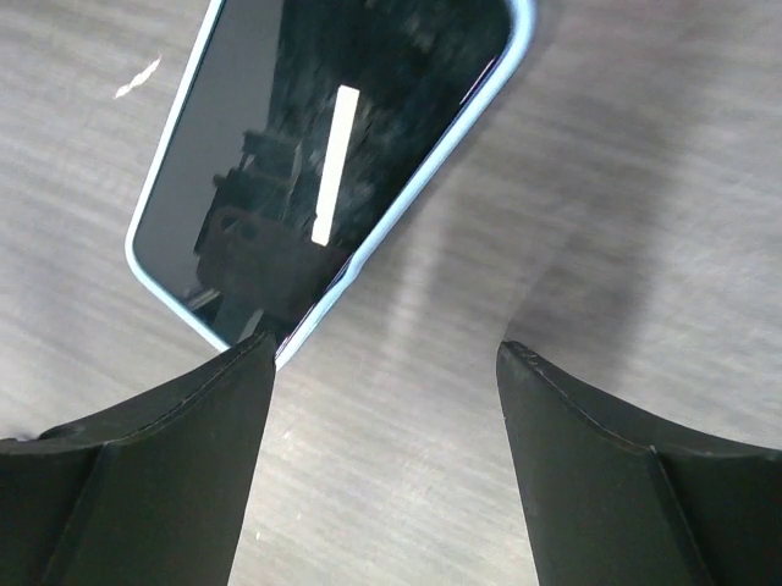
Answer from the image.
<question>left or right of the jaws: the phone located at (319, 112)</question>
<answer>Left</answer>
<question>Forward gap along the gripper's axis between gripper tips and the phone?</question>
<answer>Roughly 41 millimeters</answer>
